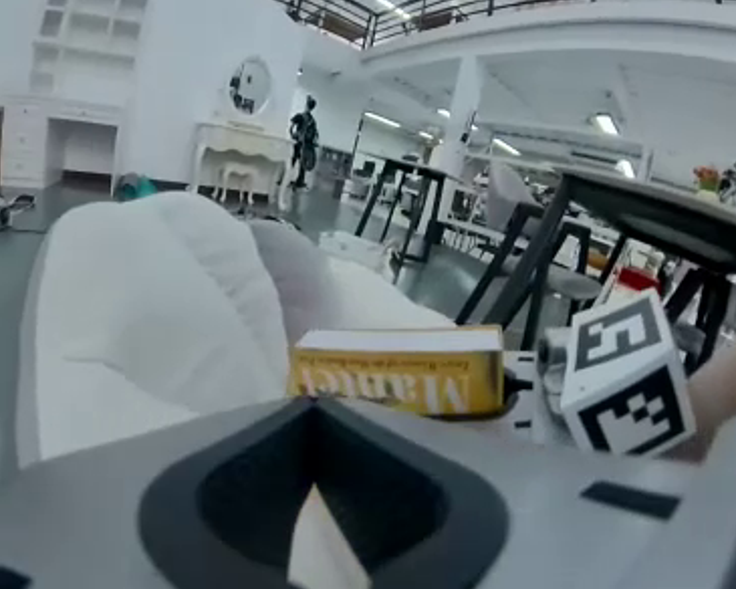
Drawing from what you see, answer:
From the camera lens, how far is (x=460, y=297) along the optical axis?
2.08 m

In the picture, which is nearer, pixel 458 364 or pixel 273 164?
pixel 458 364

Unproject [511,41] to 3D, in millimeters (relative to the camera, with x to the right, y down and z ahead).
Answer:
(1692, -2672, 2575)

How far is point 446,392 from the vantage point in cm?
19.1

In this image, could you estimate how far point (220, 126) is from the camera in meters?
2.23

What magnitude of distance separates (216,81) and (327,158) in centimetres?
400.2

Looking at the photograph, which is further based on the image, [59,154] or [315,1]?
[315,1]

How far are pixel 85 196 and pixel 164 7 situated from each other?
74.52 inches

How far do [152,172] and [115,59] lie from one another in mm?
1128

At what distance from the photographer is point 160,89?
1.97 meters

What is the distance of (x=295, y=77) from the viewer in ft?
9.07

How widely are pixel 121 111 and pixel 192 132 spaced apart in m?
0.84

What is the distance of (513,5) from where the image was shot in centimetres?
257.6

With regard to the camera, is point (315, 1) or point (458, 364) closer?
point (458, 364)

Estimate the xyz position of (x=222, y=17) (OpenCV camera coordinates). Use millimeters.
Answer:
(-1308, -2646, 1972)

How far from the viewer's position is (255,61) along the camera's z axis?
2397 millimetres

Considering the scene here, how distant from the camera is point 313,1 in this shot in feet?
12.27

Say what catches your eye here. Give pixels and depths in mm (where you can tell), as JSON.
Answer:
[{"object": "white cushioned seat", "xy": [158, 321]}, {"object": "marker cube", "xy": [626, 376]}, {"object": "yellow book", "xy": [398, 372], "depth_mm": 194}]
